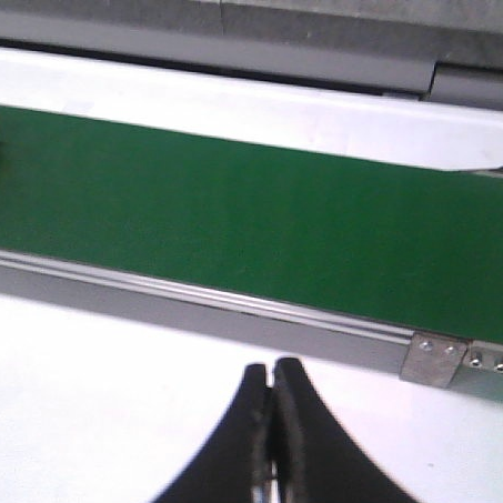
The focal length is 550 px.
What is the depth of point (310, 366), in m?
0.406
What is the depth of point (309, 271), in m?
0.373
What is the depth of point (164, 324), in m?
0.431
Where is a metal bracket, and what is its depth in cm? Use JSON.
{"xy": [433, 358], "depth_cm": 36.2}
